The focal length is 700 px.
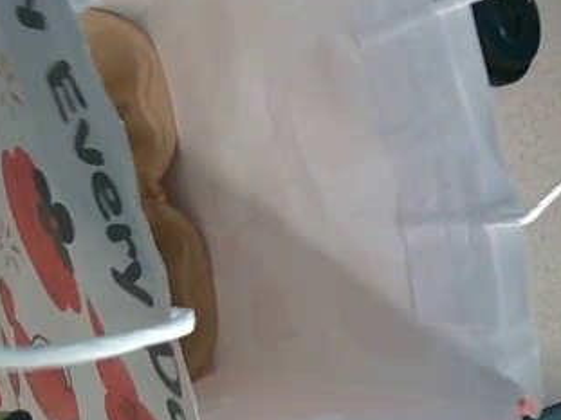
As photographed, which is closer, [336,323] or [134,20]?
[336,323]

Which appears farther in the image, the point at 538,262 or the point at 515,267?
the point at 538,262

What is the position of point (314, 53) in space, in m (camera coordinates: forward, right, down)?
(0.293, 0.015, -0.066)

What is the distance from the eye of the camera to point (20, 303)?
26.8 centimetres

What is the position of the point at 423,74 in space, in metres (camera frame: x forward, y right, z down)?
(0.248, 0.051, -0.048)

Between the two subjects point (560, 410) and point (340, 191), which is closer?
point (340, 191)

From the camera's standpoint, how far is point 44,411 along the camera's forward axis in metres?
0.29

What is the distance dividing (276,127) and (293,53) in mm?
38

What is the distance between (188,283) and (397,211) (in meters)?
0.16

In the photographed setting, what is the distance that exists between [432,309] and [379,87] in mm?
86

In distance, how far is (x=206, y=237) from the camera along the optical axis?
0.40 meters

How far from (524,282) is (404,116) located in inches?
2.89

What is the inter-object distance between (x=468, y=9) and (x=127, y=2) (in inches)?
8.18

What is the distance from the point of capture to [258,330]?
368 millimetres

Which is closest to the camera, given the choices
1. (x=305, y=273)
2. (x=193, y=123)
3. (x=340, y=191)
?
(x=340, y=191)

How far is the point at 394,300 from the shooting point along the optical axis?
0.914 feet

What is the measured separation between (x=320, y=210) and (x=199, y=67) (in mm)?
109

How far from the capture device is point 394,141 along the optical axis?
10.50 inches

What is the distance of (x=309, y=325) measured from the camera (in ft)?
1.08

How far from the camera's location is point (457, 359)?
25.1 centimetres

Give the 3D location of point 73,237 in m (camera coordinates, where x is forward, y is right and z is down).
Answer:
(0.199, -0.058, 0.008)

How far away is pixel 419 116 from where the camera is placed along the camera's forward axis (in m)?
0.25

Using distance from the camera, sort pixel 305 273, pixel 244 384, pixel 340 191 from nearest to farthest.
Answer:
pixel 340 191 < pixel 305 273 < pixel 244 384
